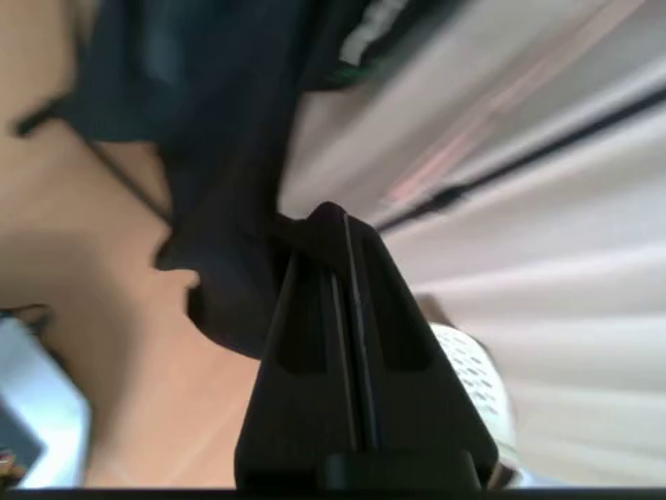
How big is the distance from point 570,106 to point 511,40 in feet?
0.435

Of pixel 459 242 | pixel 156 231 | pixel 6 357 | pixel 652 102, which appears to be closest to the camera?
pixel 652 102

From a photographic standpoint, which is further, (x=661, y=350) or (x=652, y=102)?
(x=661, y=350)

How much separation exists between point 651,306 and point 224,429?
1019 millimetres

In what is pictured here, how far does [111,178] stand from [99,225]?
0.465 ft

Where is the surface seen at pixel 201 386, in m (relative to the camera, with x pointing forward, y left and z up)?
(1.218, 0.362, -0.377)

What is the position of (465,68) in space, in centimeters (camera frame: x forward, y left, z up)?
(72.3, -20.7, 28.4)

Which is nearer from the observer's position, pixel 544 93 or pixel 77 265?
pixel 544 93

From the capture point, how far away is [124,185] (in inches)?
48.53

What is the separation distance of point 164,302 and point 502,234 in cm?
87.5

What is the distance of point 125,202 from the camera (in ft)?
4.029

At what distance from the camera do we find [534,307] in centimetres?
100.0

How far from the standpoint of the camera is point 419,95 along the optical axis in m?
0.792

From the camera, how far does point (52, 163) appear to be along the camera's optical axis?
1.162 meters

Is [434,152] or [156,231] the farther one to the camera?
[156,231]

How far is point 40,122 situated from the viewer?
116.1 centimetres

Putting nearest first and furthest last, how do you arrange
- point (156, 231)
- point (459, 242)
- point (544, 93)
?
1. point (544, 93)
2. point (459, 242)
3. point (156, 231)

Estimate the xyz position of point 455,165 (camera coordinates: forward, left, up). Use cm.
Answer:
(82.9, -21.9, 15.0)

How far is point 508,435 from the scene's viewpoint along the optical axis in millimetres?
1220

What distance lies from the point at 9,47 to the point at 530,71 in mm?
1313

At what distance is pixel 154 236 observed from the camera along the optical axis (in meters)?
1.239

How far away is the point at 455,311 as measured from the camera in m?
1.237

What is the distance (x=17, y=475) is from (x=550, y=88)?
1.147 m
